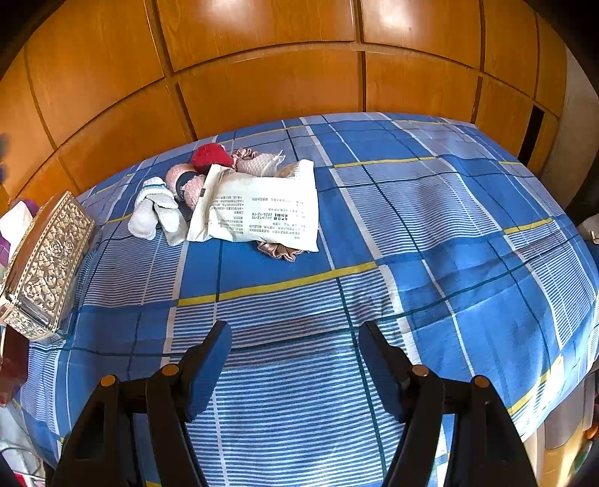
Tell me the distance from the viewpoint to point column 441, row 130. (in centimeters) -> About 34.0cm.
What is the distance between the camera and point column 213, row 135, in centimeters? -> About 42.5cm.
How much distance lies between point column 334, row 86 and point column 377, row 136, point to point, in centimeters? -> About 18.0cm.
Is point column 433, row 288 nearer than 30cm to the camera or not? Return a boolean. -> True
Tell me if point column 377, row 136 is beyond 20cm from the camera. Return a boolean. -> True
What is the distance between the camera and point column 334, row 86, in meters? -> About 0.378m.
